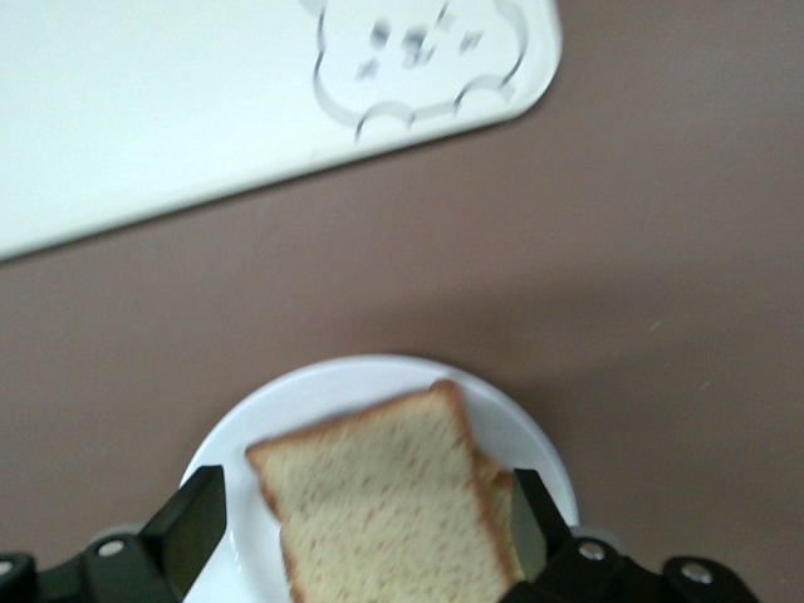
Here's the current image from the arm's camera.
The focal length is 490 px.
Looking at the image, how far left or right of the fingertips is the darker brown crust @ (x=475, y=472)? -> 46 mm to the right
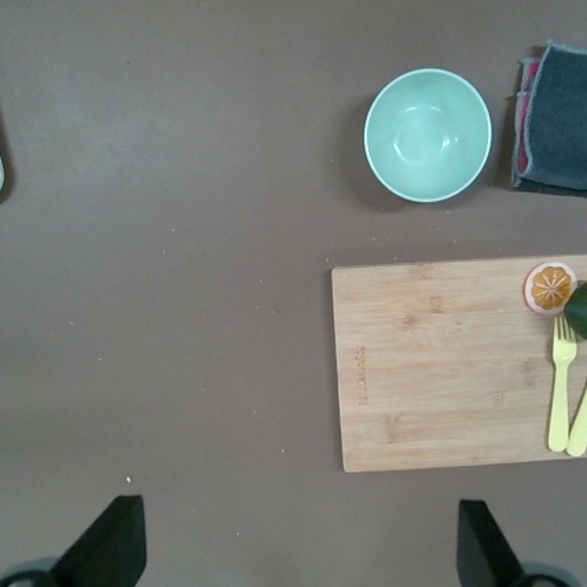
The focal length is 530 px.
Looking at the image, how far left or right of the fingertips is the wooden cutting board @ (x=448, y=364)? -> 134 mm to the right
